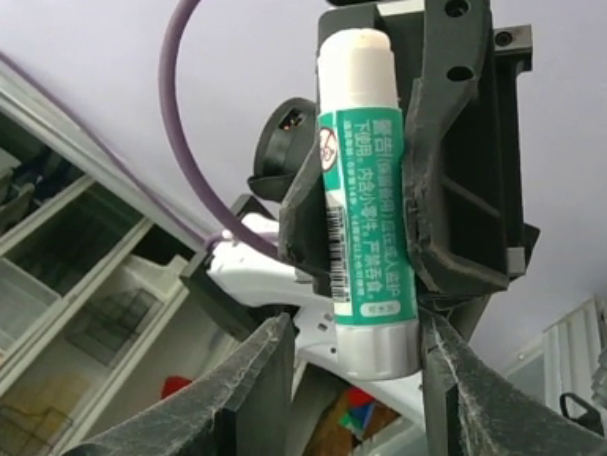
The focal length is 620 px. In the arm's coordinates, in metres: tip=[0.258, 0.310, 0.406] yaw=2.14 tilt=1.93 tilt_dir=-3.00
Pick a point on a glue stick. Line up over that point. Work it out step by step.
Glue stick: pixel (372, 289)
Going straight down, the gripper lands at: (355, 326)
Offset right in the picture ≈ 0.014 m
Offset up in the picture ≈ -0.011 m (measured in the arm's xy plane; from this camera angle, the point appears above the landing spot)
Picture right, in the arm's axes = (cos(yaw), sin(yaw)) = (cos(2.14), sin(2.14)) = (-0.539, 0.842)
Picture up, in the arm's axes = (-sin(yaw), cos(yaw)) = (-0.842, -0.539)
Move = offset right · picture right + offset up · picture up = 0.014 · (-0.539, 0.842) + (-0.011) · (-0.842, -0.539) = (0.002, 0.018) m
Target = tip + move = (0.258, 0.310) + (0.002, 0.018) = (0.260, 0.328) m
Distance to move = √(0.002² + 0.018²) = 0.018 m
Lined up before moving (within 0.02 m)? 0.018 < 0.02, so yes
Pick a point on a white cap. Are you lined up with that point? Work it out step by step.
White cap: pixel (355, 68)
Going straight down, the gripper lands at: (355, 326)
Offset right in the picture ≈ 0.046 m
Offset up in the picture ≈ 0.005 m
Picture right, in the arm's axes = (cos(yaw), sin(yaw)) = (cos(2.14), sin(2.14)) = (-0.539, 0.842)
Picture up, in the arm's axes = (-sin(yaw), cos(yaw)) = (-0.842, -0.539)
Move = offset right · picture right + offset up · picture up = 0.046 · (-0.539, 0.842) + 0.005 · (-0.842, -0.539) = (-0.029, 0.036) m
Target = tip + move = (0.258, 0.310) + (-0.029, 0.036) = (0.229, 0.346) m
Distance to move = √((-0.029)² + 0.036²) = 0.046 m
Lined up (within 0.02 m)? 0.046 ≥ 0.02, so no
